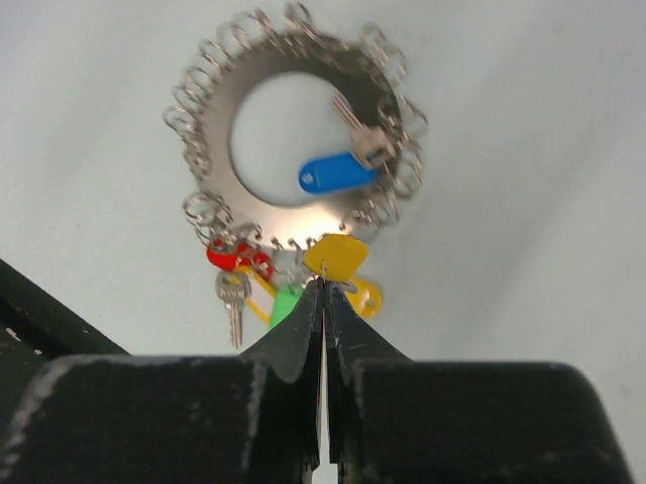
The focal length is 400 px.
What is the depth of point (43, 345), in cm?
29.8
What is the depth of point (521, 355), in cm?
24.0
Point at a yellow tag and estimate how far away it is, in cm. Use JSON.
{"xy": [366, 301], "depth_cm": 25.1}
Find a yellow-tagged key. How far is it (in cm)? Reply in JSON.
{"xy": [335, 257], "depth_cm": 16.0}
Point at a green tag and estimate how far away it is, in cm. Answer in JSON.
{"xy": [286, 299], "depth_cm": 25.5}
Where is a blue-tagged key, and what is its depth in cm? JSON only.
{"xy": [339, 171], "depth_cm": 24.7}
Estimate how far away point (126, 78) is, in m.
0.276
